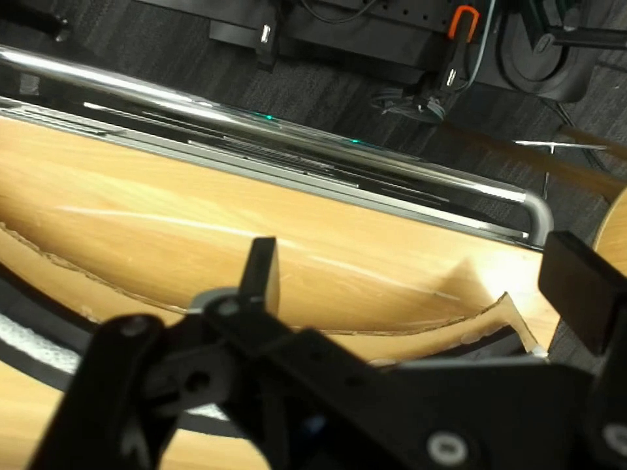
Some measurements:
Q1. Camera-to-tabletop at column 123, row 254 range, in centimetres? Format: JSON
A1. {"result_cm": 49.8}

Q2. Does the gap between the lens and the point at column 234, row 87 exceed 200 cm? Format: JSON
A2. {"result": false}

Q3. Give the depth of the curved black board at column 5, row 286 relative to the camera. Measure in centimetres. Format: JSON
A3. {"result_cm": 42.7}

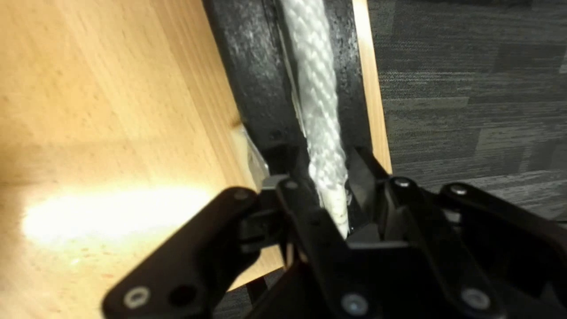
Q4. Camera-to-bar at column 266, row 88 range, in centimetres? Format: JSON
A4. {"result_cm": 15.9}

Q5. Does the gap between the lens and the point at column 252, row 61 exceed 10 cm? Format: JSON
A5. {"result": true}

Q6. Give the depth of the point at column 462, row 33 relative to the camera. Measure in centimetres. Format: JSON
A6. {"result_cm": 114.6}

